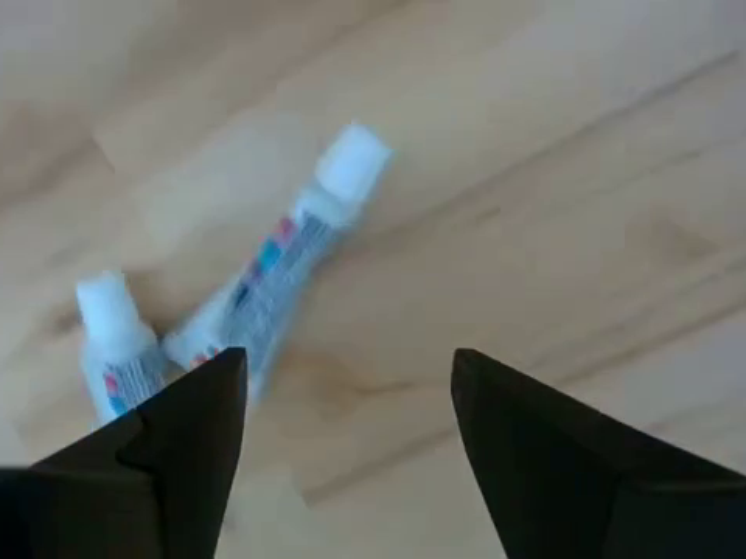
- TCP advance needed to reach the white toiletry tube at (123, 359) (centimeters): 5
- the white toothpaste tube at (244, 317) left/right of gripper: left
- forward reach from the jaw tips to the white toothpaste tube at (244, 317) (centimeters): 4
